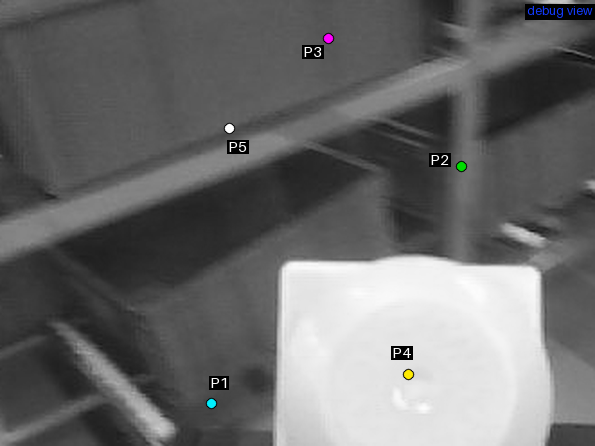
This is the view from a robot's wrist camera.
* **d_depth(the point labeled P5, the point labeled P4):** 80.8 centimetres.
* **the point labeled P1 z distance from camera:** 118.2 centimetres.
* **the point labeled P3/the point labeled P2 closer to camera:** The point labeled P3.
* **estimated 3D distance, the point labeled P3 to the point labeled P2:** 31.4 centimetres.
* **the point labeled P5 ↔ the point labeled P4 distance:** 81.9 centimetres.
